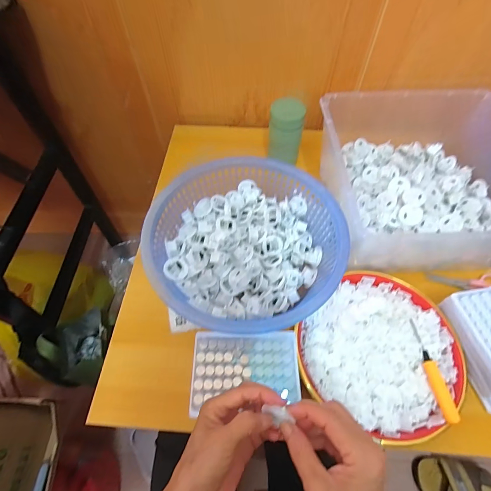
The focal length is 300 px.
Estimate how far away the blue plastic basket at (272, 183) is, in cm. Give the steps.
Endpoints: (139, 246), (350, 246)
True size ~ 31.4 cm
Size in pixels = 350 - 139 = 211 px
Distance = focal length * true size / size in pixels = 300 * 31.4 / 211 = 44.6 cm
